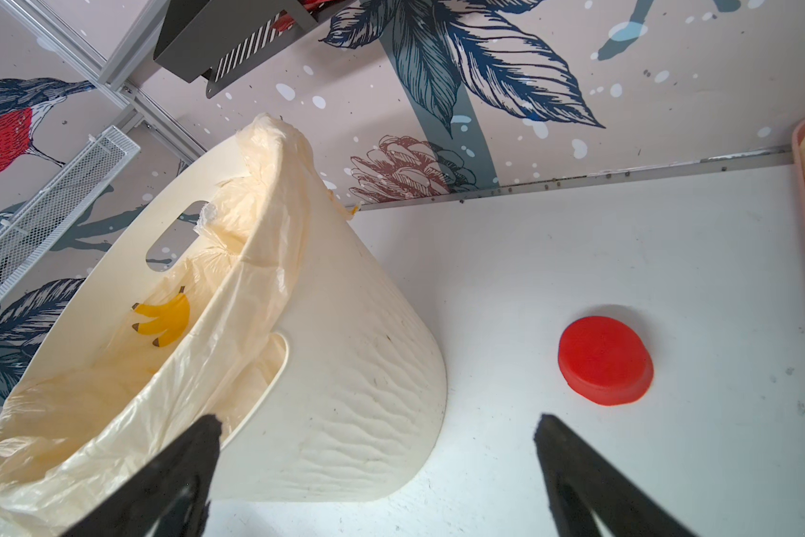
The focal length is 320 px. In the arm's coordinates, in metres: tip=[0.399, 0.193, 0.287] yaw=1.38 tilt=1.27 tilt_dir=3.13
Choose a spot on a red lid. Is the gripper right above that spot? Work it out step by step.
Red lid: pixel (605, 359)
Going straight down, the gripper lands at: (537, 524)
Error right in the image ≈ 0.095 m
Error up in the image ≈ 0.100 m
Image right, in the arm's axes = (cos(yaw), sin(yaw)) = (cos(1.38), sin(1.38)) = (0.190, 0.982)
Image up, in the arm's axes = (-sin(yaw), cos(yaw)) = (-0.982, 0.190)
Move = error right × image right + error up × image up = 0.095 × (0.190, 0.982) + 0.100 × (-0.982, 0.190) = (-0.080, 0.112) m
Goal = tip + move = (0.399, 0.193) + (-0.080, 0.112) = (0.319, 0.305) m
Length of the move = √((-0.080)² + 0.112²) = 0.138 m
Lined up (within 0.02 m)? 0.138 ≥ 0.02, so no
